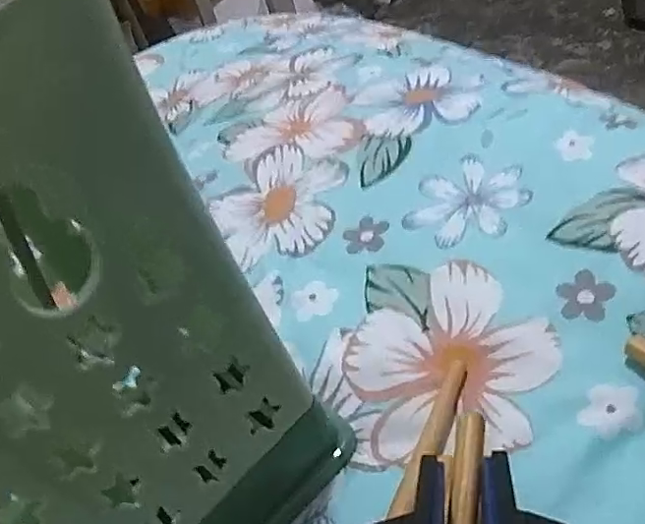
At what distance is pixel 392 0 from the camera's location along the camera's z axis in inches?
77.48

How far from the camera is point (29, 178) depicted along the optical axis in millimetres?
83

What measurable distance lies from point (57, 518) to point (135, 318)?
4.3cm

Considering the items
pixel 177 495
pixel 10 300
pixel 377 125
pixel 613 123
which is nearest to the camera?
pixel 10 300

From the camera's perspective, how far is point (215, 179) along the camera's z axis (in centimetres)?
27.6

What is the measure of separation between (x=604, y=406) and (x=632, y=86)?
1.260 m

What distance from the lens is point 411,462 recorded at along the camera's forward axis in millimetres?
144

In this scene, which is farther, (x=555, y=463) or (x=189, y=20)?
(x=189, y=20)

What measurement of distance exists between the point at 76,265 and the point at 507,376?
0.117 m

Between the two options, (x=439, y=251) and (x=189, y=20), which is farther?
(x=189, y=20)

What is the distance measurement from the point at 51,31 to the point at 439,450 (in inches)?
4.99

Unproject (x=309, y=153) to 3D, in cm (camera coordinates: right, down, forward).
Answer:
(-0.7, -4.8, 26.6)

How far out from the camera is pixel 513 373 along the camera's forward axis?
0.159 metres

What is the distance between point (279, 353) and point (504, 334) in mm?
73

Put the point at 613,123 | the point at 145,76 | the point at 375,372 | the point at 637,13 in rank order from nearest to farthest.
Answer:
the point at 375,372, the point at 613,123, the point at 145,76, the point at 637,13

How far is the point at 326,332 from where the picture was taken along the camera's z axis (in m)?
0.194

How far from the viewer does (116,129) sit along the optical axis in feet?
0.296

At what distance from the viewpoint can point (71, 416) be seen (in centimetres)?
9.9

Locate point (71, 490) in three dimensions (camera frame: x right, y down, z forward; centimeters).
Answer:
(-5.0, 4.1, 10.3)

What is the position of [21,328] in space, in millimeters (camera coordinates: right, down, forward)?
(-49, 9, 89)

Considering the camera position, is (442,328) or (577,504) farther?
(442,328)

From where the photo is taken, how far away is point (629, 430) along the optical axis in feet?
0.437
